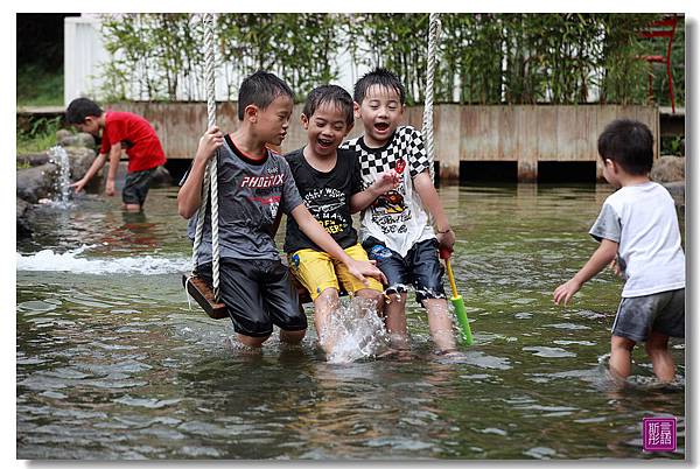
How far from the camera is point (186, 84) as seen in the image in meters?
13.9

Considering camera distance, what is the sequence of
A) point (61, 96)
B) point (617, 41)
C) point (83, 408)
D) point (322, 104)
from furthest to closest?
point (61, 96) > point (617, 41) > point (322, 104) > point (83, 408)

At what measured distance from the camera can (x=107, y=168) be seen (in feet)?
42.7

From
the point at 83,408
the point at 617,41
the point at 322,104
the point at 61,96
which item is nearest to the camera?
the point at 83,408

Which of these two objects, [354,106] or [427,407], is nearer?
[427,407]

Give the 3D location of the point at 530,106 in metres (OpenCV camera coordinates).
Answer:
(1.99, -1.41, 12.88)

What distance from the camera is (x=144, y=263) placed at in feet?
24.0

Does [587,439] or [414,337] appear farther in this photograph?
[414,337]

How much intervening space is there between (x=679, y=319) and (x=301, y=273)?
154cm

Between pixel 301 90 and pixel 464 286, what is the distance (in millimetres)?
7386

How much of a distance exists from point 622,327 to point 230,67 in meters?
10.2

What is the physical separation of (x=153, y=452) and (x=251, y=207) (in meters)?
1.40

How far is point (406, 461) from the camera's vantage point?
3.43 meters

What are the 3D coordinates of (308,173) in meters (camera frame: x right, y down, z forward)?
(-0.17, -0.26, 4.86)

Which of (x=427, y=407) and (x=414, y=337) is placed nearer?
(x=427, y=407)

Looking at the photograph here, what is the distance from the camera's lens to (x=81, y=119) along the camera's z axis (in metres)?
10.4

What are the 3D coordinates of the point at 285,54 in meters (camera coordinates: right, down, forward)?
(-0.74, -2.06, 13.30)

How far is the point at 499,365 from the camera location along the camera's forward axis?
15.2ft

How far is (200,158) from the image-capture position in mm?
4430

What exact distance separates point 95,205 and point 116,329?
5.78 meters

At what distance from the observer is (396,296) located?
191 inches

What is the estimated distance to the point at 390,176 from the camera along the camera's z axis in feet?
15.3

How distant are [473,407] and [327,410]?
505 millimetres
